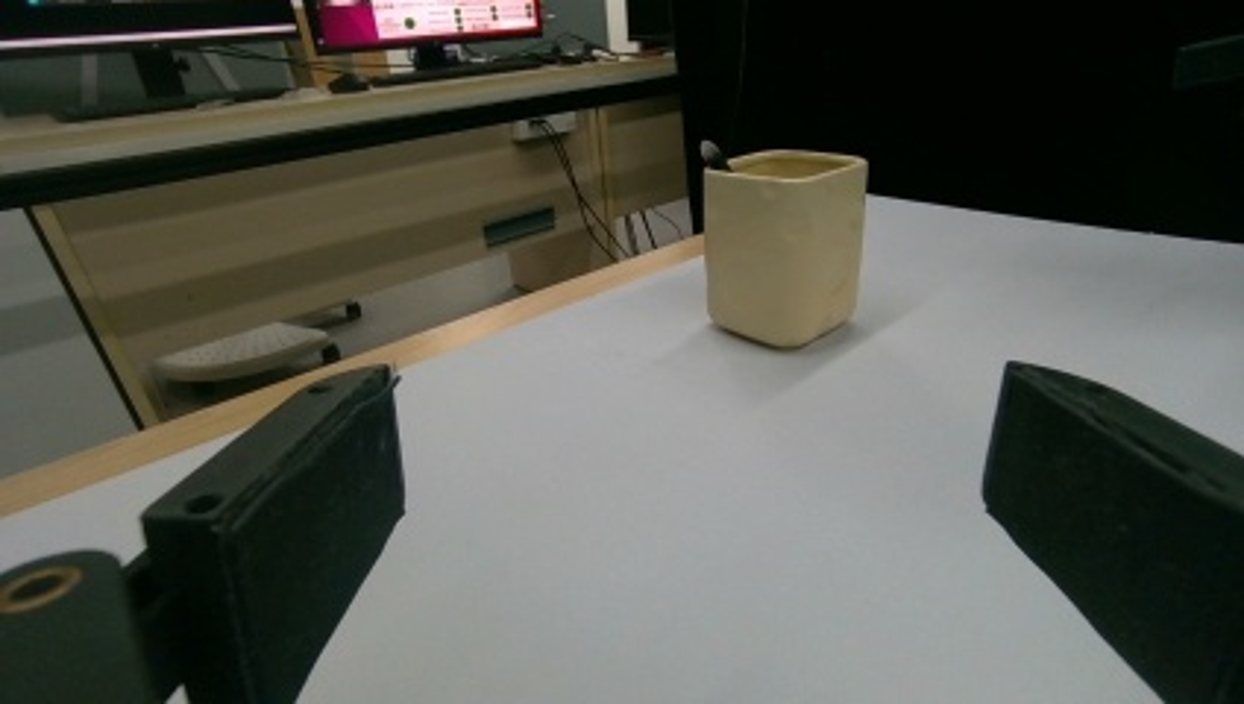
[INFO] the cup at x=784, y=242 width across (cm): 9.7
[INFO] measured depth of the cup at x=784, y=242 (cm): 36.9
